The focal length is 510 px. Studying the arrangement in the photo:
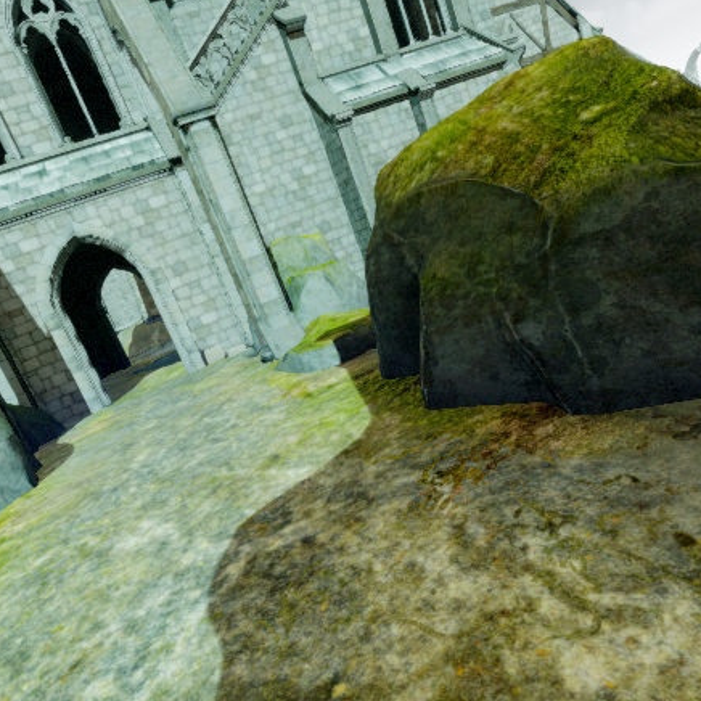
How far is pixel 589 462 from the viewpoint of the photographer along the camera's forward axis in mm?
3828

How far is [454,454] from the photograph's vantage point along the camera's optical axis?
4.66 metres

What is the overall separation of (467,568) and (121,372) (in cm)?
2407

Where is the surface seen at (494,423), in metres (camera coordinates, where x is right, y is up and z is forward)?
(1.36, -0.71, 4.96)

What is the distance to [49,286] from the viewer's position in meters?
14.0

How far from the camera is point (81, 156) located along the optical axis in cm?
1447

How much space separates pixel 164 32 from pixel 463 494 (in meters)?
12.7

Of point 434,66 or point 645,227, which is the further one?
point 434,66

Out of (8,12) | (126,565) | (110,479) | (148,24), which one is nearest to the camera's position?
(126,565)

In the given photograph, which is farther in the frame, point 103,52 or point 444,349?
point 103,52

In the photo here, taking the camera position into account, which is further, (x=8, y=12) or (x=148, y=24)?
(x=8, y=12)

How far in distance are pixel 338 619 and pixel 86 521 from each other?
182 inches

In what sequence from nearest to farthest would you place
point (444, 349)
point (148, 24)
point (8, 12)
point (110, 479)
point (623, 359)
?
point (623, 359) < point (444, 349) < point (110, 479) < point (148, 24) < point (8, 12)

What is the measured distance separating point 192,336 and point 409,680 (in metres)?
14.0

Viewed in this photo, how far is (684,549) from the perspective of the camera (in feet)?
9.11

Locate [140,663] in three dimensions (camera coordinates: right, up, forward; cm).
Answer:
(-144, -213, 338)

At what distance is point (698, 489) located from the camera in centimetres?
317

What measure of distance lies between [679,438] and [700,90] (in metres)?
3.42

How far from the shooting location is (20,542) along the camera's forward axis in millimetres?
6463

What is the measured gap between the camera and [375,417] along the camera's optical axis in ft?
20.5

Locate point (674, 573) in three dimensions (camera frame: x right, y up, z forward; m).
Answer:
(1.64, -1.13, 2.65)

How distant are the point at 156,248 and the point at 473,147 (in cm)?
1128

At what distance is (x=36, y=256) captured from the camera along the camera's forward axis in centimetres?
1389
